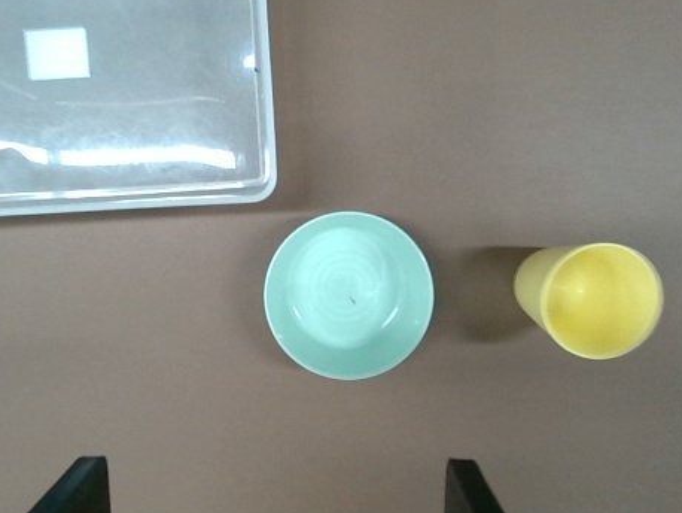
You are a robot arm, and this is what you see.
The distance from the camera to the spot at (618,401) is 0.468 m.
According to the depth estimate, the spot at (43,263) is 0.433 m from the camera.
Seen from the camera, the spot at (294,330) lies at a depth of 0.437 m.
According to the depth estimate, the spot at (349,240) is 0.442 m from the camera.
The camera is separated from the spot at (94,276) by 0.437 m.
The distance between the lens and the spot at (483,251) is 0.452 m.
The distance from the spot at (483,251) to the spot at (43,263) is 0.339 m.
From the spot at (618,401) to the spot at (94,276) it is 0.426 m.
